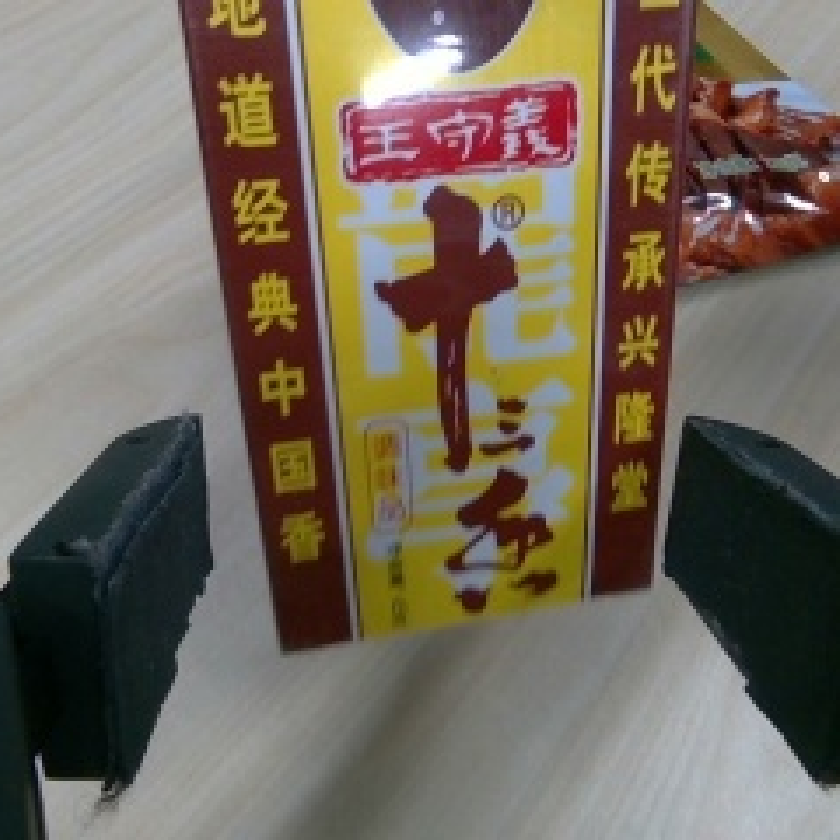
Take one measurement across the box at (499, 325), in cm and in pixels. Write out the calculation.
Actual size ≈ 6.4 cm
Edge pixels: (229, 325), (670, 325)
Size in the image = 670 − 229 = 441 px
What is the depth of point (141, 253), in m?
0.23
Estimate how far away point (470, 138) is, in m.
0.10
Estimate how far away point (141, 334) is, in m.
0.21
